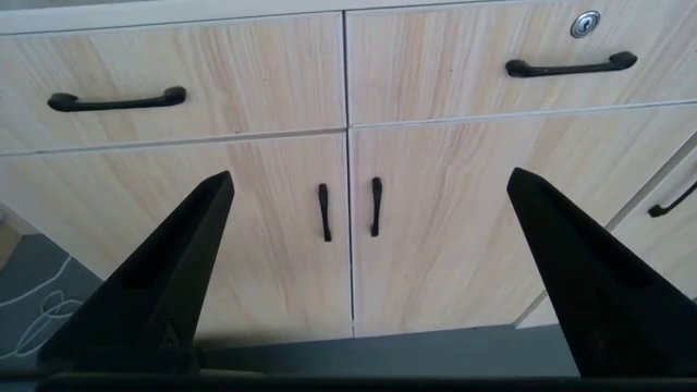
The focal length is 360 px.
[request] Measure how far pixel (632,56) and pixel (62,88) are from each other. Report lengths in cm. Just the number.
[reply] 58.8
[request] How much farther than pixel (632,56) is pixel (326,368) from the camera? Report lengths in cm. Just the number.
[reply] 56.5
[request] Work out whether pixel (234,56) or pixel (80,278) is the more distant one.
[reply] pixel (80,278)
[request] What depth would a depth sensor at the camera report for pixel (62,88)? Report lengths in cm. Just the number.
[reply] 34.3
